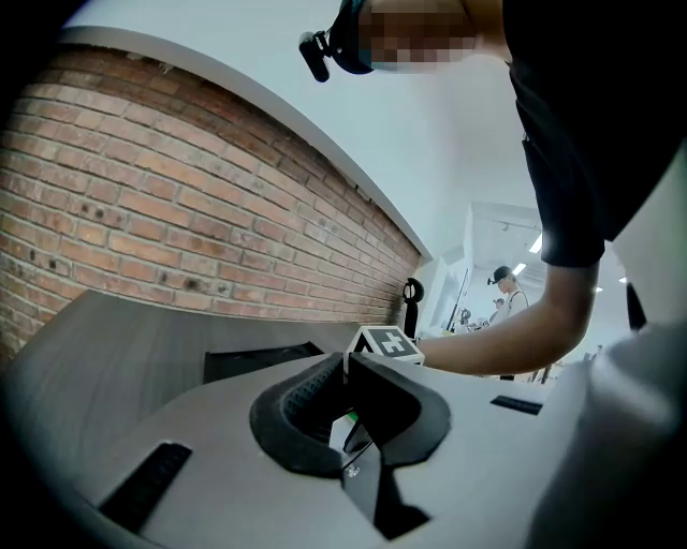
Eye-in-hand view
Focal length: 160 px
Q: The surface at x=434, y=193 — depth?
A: ~107.8 centimeters.
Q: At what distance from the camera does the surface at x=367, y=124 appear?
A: ~50.8 centimeters.
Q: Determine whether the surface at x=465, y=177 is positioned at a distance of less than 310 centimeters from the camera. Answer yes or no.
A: Yes.
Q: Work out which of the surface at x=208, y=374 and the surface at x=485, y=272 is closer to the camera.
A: The surface at x=208, y=374.
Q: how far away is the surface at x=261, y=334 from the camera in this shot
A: ~47.4 centimeters.
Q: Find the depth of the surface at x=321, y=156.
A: ~56.6 centimeters.
